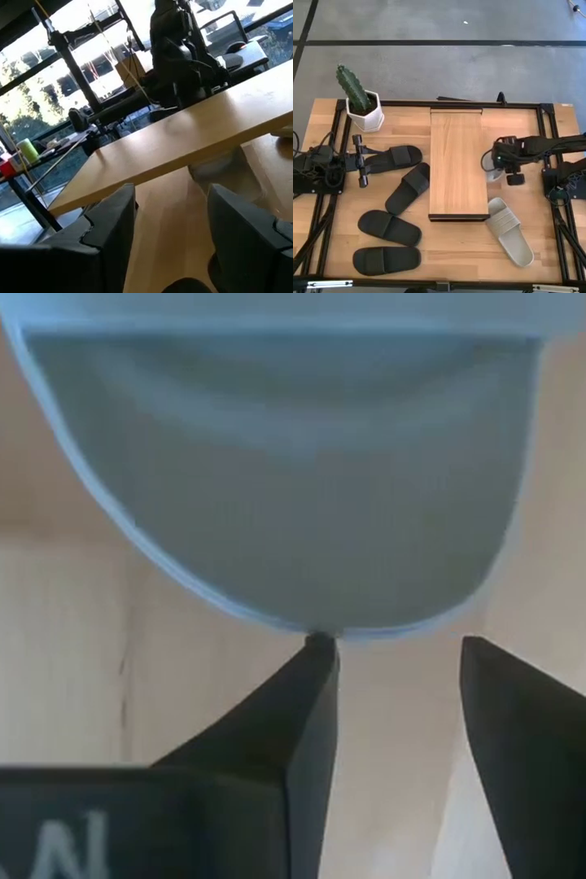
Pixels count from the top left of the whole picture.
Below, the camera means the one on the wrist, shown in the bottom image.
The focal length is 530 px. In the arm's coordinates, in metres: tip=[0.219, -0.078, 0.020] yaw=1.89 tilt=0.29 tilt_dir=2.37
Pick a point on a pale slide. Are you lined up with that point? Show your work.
Pale slide: at (295, 473)
Going straight down, the gripper lands at: (357, 637)
Gap right in the picture: about -0.015 m
Gap up in the picture: about 0.041 m
Picture right, in the arm's axes = (cos(yaw), sin(yaw)) = (cos(1.89), sin(1.89)) = (-0.314, 0.949)
Picture up, in the arm's axes = (-sin(yaw), cos(yaw)) = (-0.949, -0.314)
Move = gap right * picture right + gap up * picture up = -0.015 * (-0.314, 0.949) + 0.041 * (-0.949, -0.314) = (-0.034, -0.027) m
New position = tip + move = (0.219, -0.078) + (-0.034, -0.027) = (0.185, -0.105) m
Distance to move = sqrt((-0.034)^2 + (-0.027)^2) = 0.043 m
Lined up (within 0.02 m)? 0.043 >= 0.02, so no
